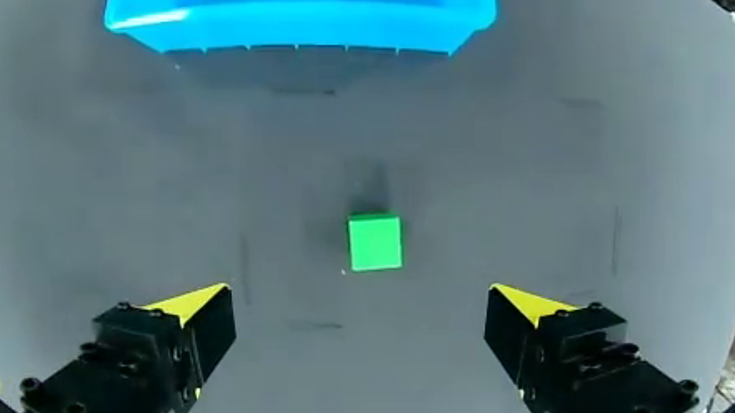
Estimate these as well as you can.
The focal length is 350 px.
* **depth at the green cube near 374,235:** 20 centimetres
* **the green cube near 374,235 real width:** 3 centimetres
